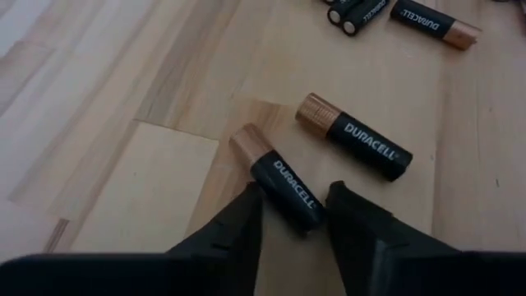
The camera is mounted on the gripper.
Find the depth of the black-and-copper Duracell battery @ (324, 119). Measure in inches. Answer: 4.0 inches.
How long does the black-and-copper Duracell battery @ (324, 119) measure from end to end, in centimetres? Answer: 4.5 centimetres.
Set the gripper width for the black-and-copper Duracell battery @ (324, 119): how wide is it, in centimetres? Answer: 1.1 centimetres.
